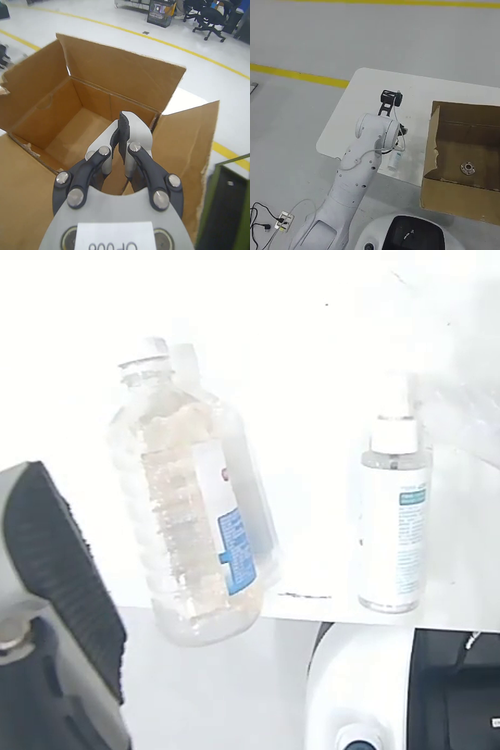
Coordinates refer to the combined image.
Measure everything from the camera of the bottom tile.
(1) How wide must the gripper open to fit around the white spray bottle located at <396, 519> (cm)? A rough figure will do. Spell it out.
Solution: four centimetres
